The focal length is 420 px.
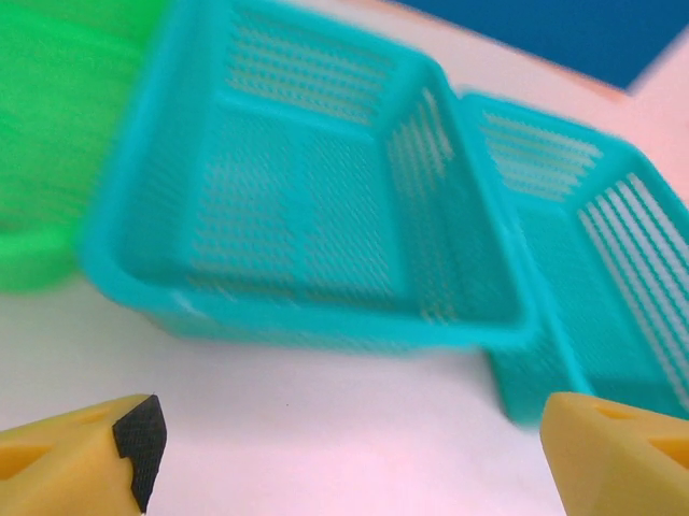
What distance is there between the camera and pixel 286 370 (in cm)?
29.8

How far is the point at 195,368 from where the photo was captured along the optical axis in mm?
277

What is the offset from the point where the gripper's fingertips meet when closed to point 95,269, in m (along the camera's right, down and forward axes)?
(-0.109, -0.030, 0.088)

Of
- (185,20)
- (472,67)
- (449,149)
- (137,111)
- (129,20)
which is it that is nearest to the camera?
(137,111)

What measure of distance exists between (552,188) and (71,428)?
560mm

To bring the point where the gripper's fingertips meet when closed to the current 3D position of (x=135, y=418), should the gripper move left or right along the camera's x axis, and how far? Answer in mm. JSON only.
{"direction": "left", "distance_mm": 43}

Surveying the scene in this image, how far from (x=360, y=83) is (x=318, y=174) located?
12.0 centimetres

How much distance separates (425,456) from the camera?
0.967 feet

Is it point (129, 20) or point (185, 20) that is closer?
point (185, 20)

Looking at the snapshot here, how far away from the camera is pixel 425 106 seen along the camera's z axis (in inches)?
17.12

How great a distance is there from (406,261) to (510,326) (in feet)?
0.456

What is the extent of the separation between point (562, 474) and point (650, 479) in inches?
1.10

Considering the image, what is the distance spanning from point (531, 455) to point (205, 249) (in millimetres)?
298

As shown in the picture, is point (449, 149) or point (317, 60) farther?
point (317, 60)

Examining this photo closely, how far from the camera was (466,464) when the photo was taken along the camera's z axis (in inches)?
11.86

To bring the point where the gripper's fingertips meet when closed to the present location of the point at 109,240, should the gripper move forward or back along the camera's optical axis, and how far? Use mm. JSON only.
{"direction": "forward", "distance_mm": 98}

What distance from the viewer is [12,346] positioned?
24.8 centimetres

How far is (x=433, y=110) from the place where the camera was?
42.2 centimetres

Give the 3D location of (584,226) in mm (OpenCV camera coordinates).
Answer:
(299, -39, 526)

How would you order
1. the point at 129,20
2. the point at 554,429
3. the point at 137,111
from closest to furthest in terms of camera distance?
the point at 554,429, the point at 137,111, the point at 129,20

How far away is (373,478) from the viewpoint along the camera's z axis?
0.898ft

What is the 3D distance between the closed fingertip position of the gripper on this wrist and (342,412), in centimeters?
21.3

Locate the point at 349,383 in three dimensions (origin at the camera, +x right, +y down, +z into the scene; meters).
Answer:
(0.003, 0.092, 0.308)

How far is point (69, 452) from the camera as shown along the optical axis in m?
0.067

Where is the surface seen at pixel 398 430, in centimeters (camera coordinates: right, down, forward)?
(3.8, 12.3, 30.0)
